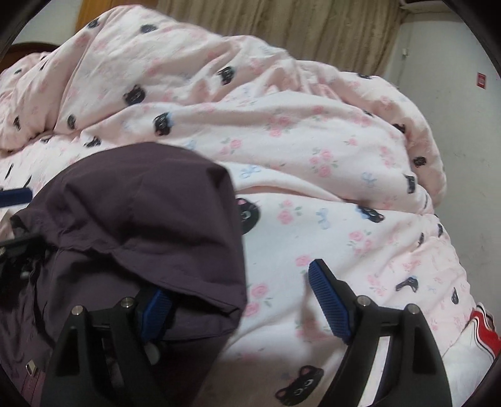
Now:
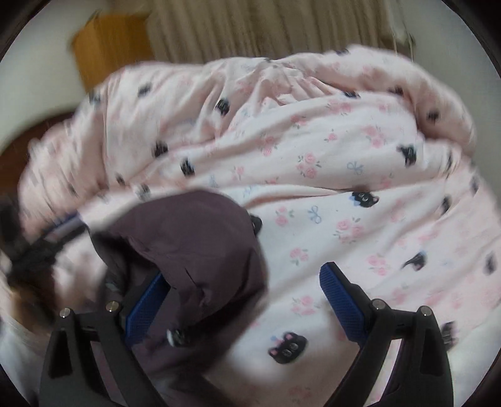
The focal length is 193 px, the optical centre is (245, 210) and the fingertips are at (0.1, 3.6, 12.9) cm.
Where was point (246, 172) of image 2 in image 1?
[243, 147]
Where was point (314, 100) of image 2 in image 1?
[337, 102]
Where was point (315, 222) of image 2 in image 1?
[322, 227]
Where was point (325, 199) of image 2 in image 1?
[333, 205]
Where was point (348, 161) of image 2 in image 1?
[364, 170]
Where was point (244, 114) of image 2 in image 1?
[244, 92]
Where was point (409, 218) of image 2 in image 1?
[401, 243]
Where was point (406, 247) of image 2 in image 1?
[394, 271]
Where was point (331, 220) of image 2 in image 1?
[340, 228]
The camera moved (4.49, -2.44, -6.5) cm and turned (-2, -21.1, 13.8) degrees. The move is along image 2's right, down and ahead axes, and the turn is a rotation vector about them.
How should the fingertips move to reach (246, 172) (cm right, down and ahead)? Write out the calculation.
Same point in image 1: (243, 147)
Lens distortion: small
With the camera's turn undone = (243, 147) rotated by (2, 21.1, -13.8) degrees = (299, 129)
Disparity in x = 299 - 246 = 53 px
Pixels from centre = 299 - 245 = 54 px
Depth = (focal length * move right - pixels from centre * move ahead) / disparity = (193 * 4.49 - 54 * (-6.5)) / 53 = (866.57 - (-351)) / 53 = 1217.57 / 53 = 23.0 cm
Right of the camera: about 0.1 cm
Down from the camera: about -4.7 cm
Offset = (right, down, depth) - fingertips = (0.1, -4.7, 23.0) - (0.1, 3.6, 12.9) = (0.0, -8.3, 10.1) cm
Between the fingers? no
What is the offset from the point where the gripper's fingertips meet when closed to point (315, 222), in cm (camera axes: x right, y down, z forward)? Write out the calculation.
Same point in image 1: (322, 227)
Lens distortion: small
With the camera's turn undone = (322, 227) rotated by (2, 21.1, -13.8) degrees = (425, 190)
Disparity in x = 425 - 315 = 110 px
Pixels from centre = 425 - 245 = 180 px
Depth = (focal length * move right - pixels from centre * move ahead) / disparity = (193 * 4.49 - 180 * (-6.5)) / 110 = (866.57 - (-1170)) / 110 = 2036.57 / 110 = 18.5 cm
Right of the camera: about 7.0 cm
Down from the camera: about 1.2 cm
Offset = (right, down, depth) - fingertips = (7.0, 1.2, 18.5) - (0.1, 3.6, 12.9) = (6.9, -2.4, 5.6) cm
Between the fingers? no
